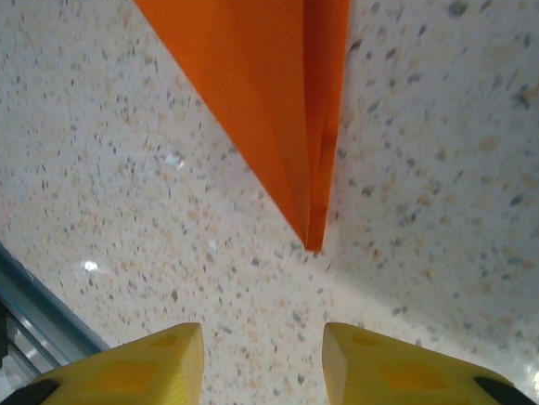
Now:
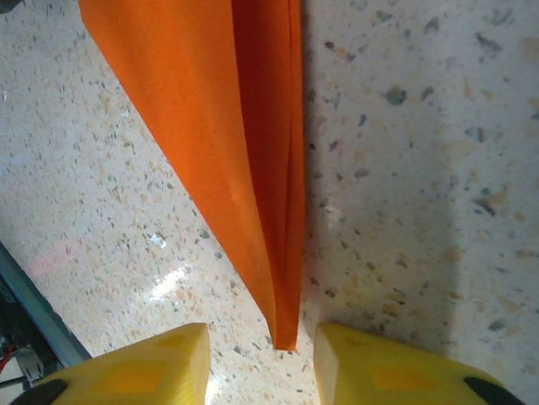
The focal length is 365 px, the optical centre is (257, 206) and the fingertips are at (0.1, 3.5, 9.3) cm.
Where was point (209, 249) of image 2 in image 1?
[237, 163]
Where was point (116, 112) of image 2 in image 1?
[139, 27]
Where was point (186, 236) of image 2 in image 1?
[212, 152]
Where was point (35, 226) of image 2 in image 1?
out of view
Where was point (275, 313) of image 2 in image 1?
[309, 215]
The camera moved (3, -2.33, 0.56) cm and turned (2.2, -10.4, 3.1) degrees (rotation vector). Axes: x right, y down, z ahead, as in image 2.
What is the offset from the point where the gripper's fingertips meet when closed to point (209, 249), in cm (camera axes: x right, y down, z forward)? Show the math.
In image 1: (237, 163)
Lens distortion: small
Without the rotation = (237, 163) rotated by (-2.2, 10.4, -3.1) degrees = (302, 176)
Parallax in x = 302 − 209 = 93 px
Pixels from centre = 302 − 257 = 45 px
Depth = (focal length × move right − pixels from centre × move ahead) / parallax = (365 × 3 − 45 × 0.56) / 93 = (1095 − 25.2) / 93 = 1069.8 / 93 = 11.5 cm
Right of the camera = (x − centre x) × depth / focal length = (209 − 257) × 11.5 / 365 = -1.5 cm
Down from the camera = (y − centre y) × depth / focal length = (249 − 206) × 11.5 / 365 = 1.4 cm
From the fingertips = (right, down, depth) − fingertips = (-1.5, 1.4, 11.5) − (0.1, 3.5, 9.3) = (-1.6, -2.1, 2.2) cm
Would the fingertips close on that exact spot? no
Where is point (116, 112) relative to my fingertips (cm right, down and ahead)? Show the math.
In image 1: (139, 27)
Lens distortion: small
Without the rotation = (139, 27) rotated by (-2.2, 10.4, -3.1) degrees = (202, 56)
Parallax in x = 202 − 116 = 86 px
Pixels from centre = 202 − 257 = -55 px
Depth = (focal length × move right − pixels from centre × move ahead) / parallax = (365 × 3 − (-55) × 0.56) / 86 = (1095 − (-30.8)) / 86 = 1125.8 / 86 = 13.1 cm
Right of the camera = (x − centre x) × depth / focal length = (116 − 257) × 13.1 / 365 = -5.1 cm
Down from the camera = (y − centre y) × depth / focal length = (112 − 206) × 13.1 / 365 = -3.4 cm
From the fingertips = (right, down, depth) − fingertips = (-5.1, -3.4, 13.1) − (0.1, 3.5, 9.3) = (-5.2, -6.9, 3.8) cm
Would the fingertips close on that exact spot? no
